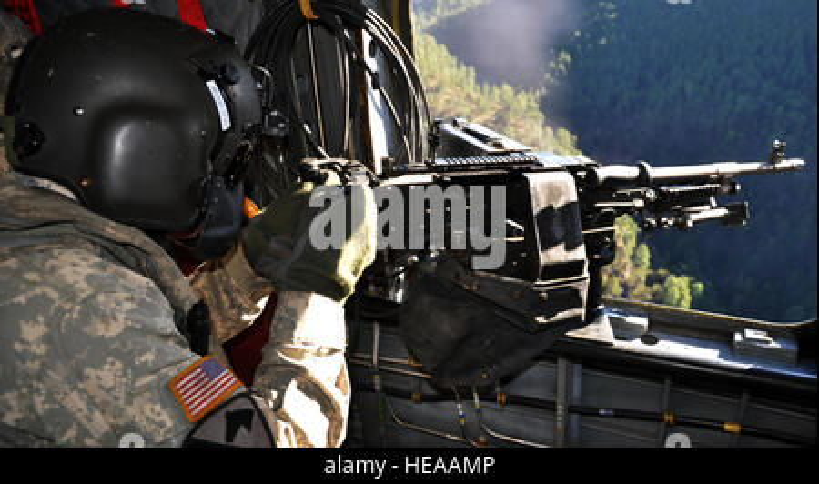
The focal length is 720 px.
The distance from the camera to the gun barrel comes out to 54 inches.
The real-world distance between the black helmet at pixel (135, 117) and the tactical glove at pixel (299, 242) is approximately 11 inches.
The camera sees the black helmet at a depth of 35 inches.
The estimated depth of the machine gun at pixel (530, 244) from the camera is 44 inches.
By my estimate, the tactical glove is 41 inches from the camera.
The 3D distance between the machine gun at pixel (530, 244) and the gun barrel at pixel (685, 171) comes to 18 inches.
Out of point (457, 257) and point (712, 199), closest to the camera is point (457, 257).
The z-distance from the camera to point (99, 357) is 32 inches.
